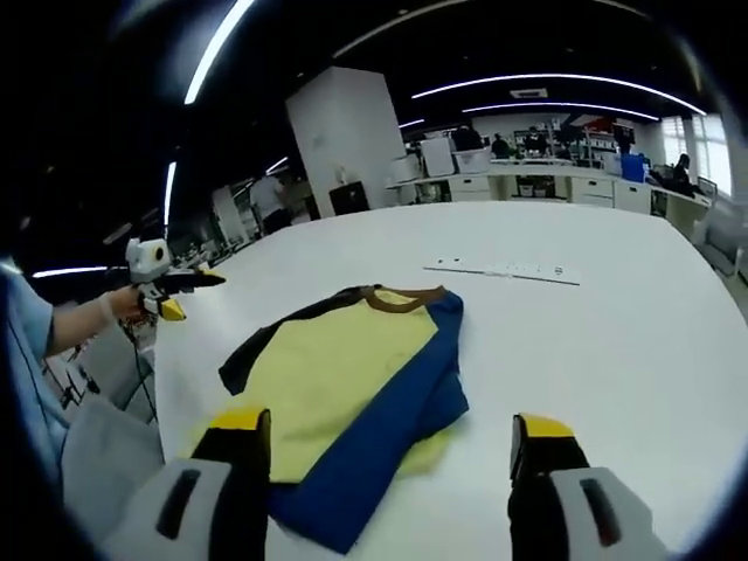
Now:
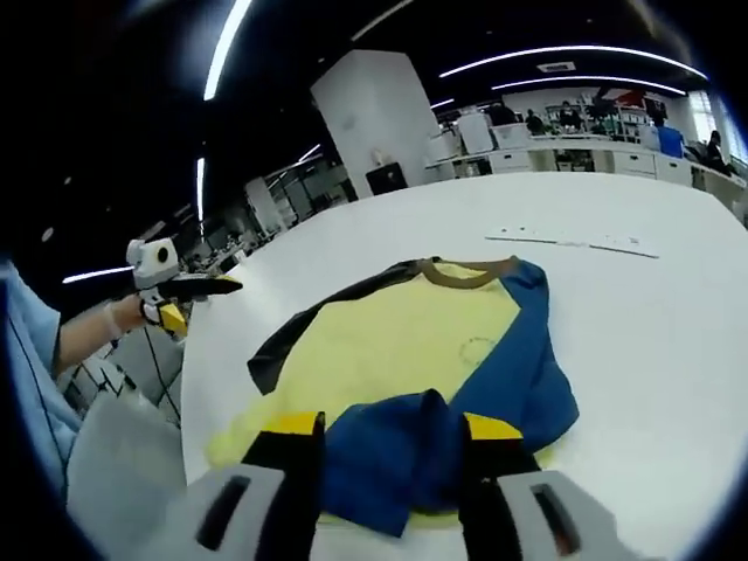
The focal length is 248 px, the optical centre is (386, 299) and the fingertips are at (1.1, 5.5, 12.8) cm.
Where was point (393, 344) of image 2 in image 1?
[335, 357]
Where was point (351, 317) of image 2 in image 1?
[304, 334]
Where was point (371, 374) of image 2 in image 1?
[317, 382]
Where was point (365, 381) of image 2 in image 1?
[312, 388]
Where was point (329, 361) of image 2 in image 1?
[286, 370]
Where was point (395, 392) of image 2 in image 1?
[334, 396]
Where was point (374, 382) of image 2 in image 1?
[319, 389]
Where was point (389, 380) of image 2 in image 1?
[331, 387]
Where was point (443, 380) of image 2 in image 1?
[370, 386]
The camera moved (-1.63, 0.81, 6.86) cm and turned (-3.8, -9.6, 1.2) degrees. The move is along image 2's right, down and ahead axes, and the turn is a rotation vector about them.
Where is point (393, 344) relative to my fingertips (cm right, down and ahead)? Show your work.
Same point in image 1: (335, 357)
Lens distortion: too large to triangulate
Depth ≈ 22.1 cm
Right of the camera = (x − centre x) × depth / focal length = (393 − 386) × 22.1 / 248 = 0.6 cm
Down from the camera = (y − centre y) × depth / focal length = (344 − 299) × 22.1 / 248 = 4.0 cm
Offset = (right, down, depth) − fingertips = (0.6, 4.0, 22.1) − (1.1, 5.5, 12.8) = (-0.5, -1.5, 9.3) cm
Between the fingers? no
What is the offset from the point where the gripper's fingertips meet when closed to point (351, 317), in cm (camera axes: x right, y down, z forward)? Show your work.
Same point in image 1: (304, 334)
Lens distortion: small
With the camera's turn undone = (304, 334) rotated by (3.8, 9.6, -1.2) degrees = (349, 317)
Shift in x = 349 − 351 = -2 px, too small to triangulate
Depth ≈ 28.5 cm
Right of the camera = (x − centre x) × depth / focal length = (351 − 386) × 28.5 / 248 = -4.0 cm
Down from the camera = (y − centre y) × depth / focal length = (317 − 299) × 28.5 / 248 = 2.1 cm
Offset = (right, down, depth) − fingertips = (-4.0, 2.1, 28.5) − (1.1, 5.5, 12.8) = (-5.1, -3.4, 15.7) cm
Between the fingers? no
